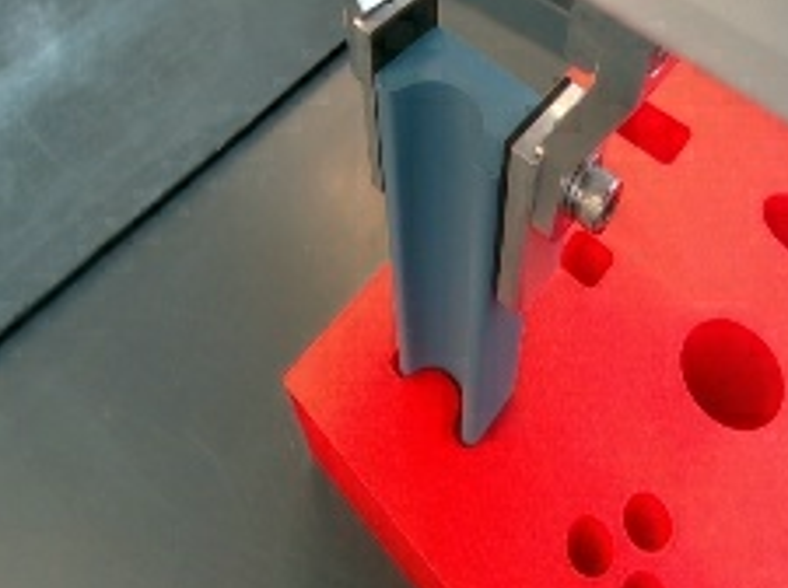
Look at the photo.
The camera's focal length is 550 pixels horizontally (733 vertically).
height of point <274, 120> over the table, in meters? 0.000 m.
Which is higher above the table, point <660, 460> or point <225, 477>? Point <660, 460>.
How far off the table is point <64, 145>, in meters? 0.033 m.
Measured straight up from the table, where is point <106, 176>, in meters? 0.019 m.
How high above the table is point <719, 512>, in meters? 0.049 m.
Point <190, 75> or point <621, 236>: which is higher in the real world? Point <621, 236>.
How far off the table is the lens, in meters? 0.221 m.
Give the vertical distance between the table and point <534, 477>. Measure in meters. 0.049 m.
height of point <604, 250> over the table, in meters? 0.046 m.
